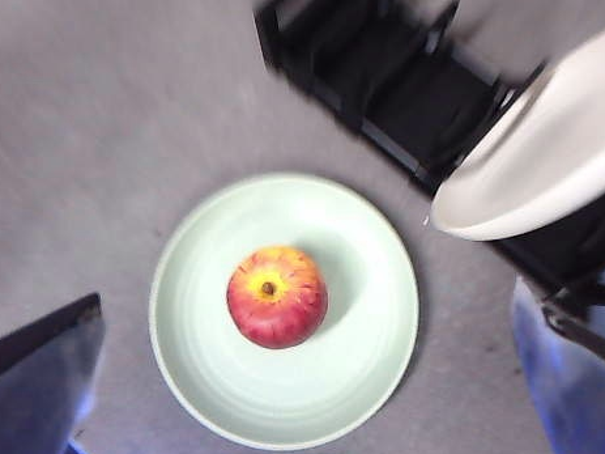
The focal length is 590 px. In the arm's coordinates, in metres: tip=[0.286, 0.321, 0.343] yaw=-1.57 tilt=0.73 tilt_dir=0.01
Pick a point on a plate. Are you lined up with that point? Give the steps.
Plate: at (345, 230)
Where the gripper would land if lowered vertically: (314, 386)
Offset right in the image ~ 0.024 m
Offset up in the image ~ 0.116 m
Image right, in the arm's axes = (cos(yaw), sin(yaw)) = (cos(-1.57), sin(-1.57)) = (0.001, -1.000)
Image up, in the arm's axes = (-sin(yaw), cos(yaw)) = (1.000, 0.001)
Move = offset right * image right + offset up * image up = 0.024 * (0.001, -1.000) + 0.116 * (1.000, 0.001) = (0.116, -0.024) m
Target = tip + move = (0.286, 0.321) + (0.116, -0.024) = (0.402, 0.297) m
Length of the move = sqrt(0.116**2 + (-0.024)**2) = 0.118 m
Lined up (within 0.02 m)? 0.118 >= 0.02, so no
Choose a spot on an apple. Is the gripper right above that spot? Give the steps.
Apple: at (275, 296)
Where the gripper would land if lowered vertically: (314, 386)
Offset right in the image ~ -0.026 m
Offset up in the image ~ 0.054 m
Image right, in the arm's axes = (cos(yaw), sin(yaw)) = (cos(-1.57), sin(-1.57)) = (0.001, -1.000)
Image up, in the arm's axes = (-sin(yaw), cos(yaw)) = (1.000, 0.001)
Move = offset right * image right + offset up * image up = -0.026 * (0.001, -1.000) + 0.054 * (1.000, 0.001) = (0.054, 0.026) m
Target = tip + move = (0.286, 0.321) + (0.054, 0.026) = (0.340, 0.347) m
Length of the move = sqrt(0.054**2 + 0.026**2) = 0.060 m
Lined up (within 0.02 m)? 0.060 >= 0.02, so no
